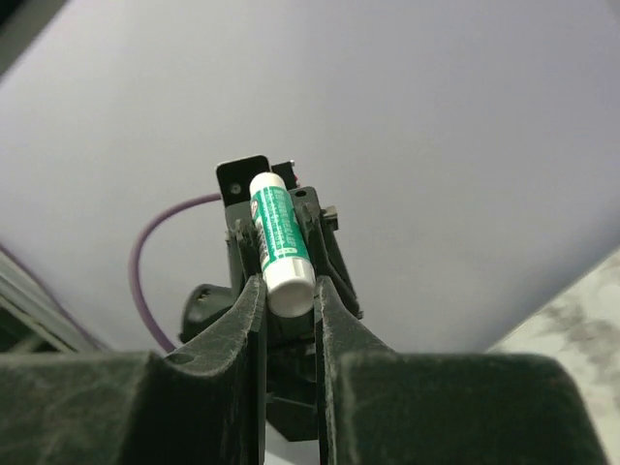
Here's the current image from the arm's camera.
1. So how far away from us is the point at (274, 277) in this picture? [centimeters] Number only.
13.3
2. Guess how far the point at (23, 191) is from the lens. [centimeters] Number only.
63.3
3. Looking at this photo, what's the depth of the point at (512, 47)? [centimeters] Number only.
61.1
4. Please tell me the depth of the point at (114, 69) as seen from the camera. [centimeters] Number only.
58.9
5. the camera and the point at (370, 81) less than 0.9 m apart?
Yes
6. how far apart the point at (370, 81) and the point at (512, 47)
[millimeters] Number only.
239
